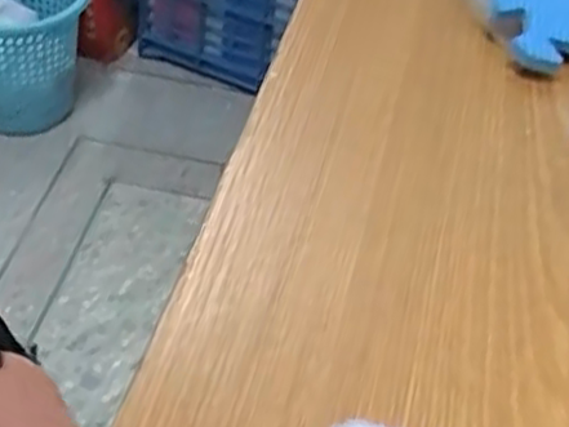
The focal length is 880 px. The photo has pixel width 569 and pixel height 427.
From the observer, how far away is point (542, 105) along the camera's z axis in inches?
19.00

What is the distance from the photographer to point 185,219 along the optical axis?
1599 millimetres

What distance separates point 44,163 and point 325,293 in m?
1.461

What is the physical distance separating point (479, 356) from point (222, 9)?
164.1 centimetres

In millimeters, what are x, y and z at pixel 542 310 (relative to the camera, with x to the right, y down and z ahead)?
(104, 39, 359)

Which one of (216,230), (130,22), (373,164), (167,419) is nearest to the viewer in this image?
(167,419)

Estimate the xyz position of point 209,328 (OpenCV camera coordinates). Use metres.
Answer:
(-0.028, 0.044, 0.334)

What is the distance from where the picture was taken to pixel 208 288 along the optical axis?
13.83 inches

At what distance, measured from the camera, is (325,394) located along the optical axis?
32.2 centimetres

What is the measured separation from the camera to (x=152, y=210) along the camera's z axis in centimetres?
158.4

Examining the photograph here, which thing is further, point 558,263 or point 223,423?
point 558,263

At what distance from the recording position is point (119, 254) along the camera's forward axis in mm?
1491

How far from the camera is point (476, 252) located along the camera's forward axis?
0.377 metres

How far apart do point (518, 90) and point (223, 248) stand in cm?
21.5

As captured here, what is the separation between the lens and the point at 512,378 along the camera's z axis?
1.107 feet

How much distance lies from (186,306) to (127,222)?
1219mm

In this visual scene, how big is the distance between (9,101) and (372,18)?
1.188 m

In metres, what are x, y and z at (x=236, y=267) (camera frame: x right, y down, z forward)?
(-0.020, 0.022, 0.361)

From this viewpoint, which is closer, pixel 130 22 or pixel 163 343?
pixel 163 343

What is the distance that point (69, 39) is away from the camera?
5.551 feet

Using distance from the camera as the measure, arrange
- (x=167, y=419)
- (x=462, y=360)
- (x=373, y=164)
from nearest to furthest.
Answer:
(x=167, y=419)
(x=462, y=360)
(x=373, y=164)

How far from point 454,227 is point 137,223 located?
1.196 meters

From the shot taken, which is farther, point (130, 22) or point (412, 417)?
point (130, 22)
